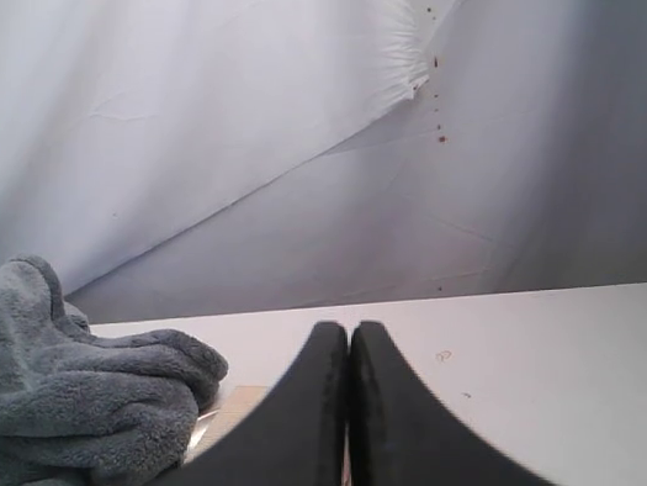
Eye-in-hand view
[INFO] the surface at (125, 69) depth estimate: 0.87 m
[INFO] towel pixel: (59, 412)
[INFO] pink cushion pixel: pink cushion not found
